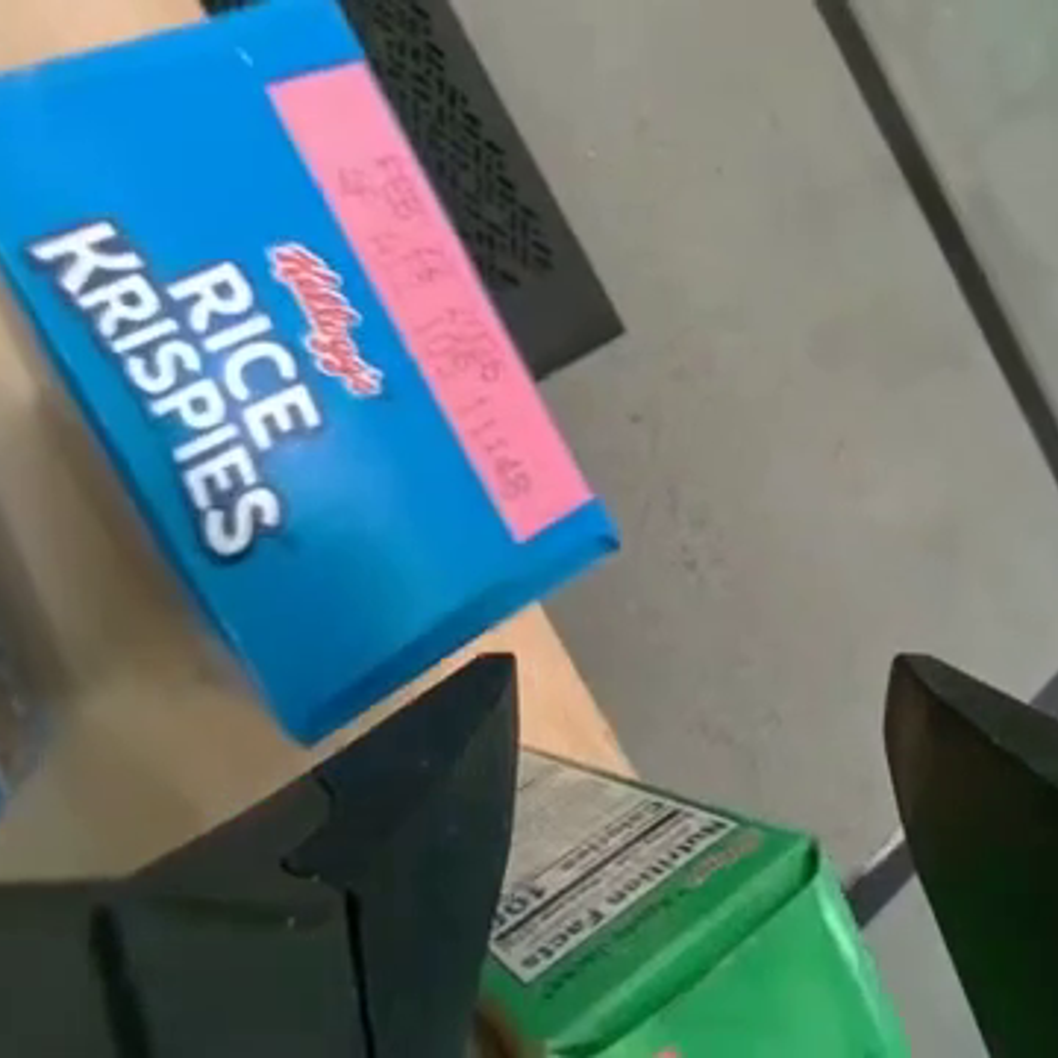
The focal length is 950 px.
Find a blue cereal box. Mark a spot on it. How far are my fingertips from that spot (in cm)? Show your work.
Where the fingertips would meet: pixel (707, 696), depth ≈ 10.9 cm
Blue cereal box: pixel (183, 171), depth ≈ 9.4 cm
Forward = object depth - fingertip depth = 9.4 - 10.9 = -1.5 cm
Right of the fingertips ≈ -5.3 cm
Down from the fingertips ≈ -5.4 cm
Distance = √(forward² + right² + down²) = √((-1.5)² + (-5.3)² + (-5.4)²) = 7.7 cm
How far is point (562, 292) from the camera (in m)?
0.671
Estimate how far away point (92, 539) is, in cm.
19.2
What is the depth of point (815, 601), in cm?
147.2
